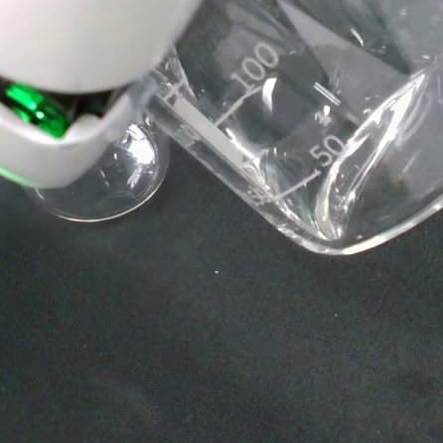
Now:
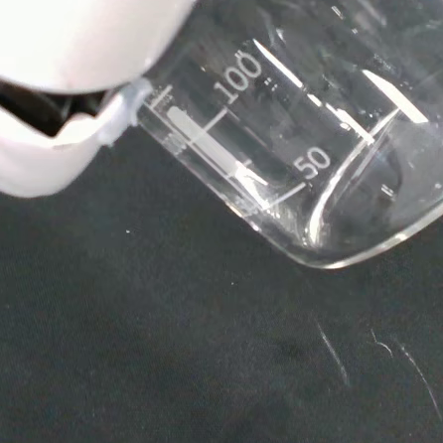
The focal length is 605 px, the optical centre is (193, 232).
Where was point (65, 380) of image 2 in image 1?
[161, 427]
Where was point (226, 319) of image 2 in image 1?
[333, 353]
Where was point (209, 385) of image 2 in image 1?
[321, 427]
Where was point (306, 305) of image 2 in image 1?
[426, 331]
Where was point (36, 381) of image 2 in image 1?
[131, 429]
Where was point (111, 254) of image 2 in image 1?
[201, 295]
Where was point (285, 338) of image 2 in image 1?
[406, 369]
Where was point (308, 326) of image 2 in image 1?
[433, 354]
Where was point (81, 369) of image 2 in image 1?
[178, 414]
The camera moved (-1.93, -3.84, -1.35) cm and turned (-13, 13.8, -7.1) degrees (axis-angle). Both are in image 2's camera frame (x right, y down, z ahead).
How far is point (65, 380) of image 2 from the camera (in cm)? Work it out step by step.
Same point in image 1: (161, 427)
Lens distortion: small
Corrected for the turn = (161, 427) rotated by (13, -13.8, 7.1) degrees = (-1, 274)
Parallax in y = 274 − 380 = -106 px
Pixels from centre = 274 − 232 = 42 px
Depth = (focal length × move down − pixels from centre × move ahead) ÷ parallax = (605 × (-3.84) − 42 × (-1.35)) ÷ (-106) = (-2323.2 − (-56.7)) ÷ (-106) = -2266.5 ÷ (-106) = 21.4 cm
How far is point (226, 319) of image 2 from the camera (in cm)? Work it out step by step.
Same point in image 1: (333, 353)
Lens distortion: small
Corrected for the turn = (333, 353) rotated by (13, -13.8, 7.1) degrees = (176, 219)
Parallax in y = 219 − 319 = -100 px
Pixels from centre = 219 − 232 = -13 px
Depth = (focal length × move down − pixels from centre × move ahead) ÷ parallax = (605 × (-3.84) − (-13) × (-1.35)) ÷ (-100) = (-2323.2 − 17.55) ÷ (-100) = -2340.75 ÷ (-100) = 23.4 cm
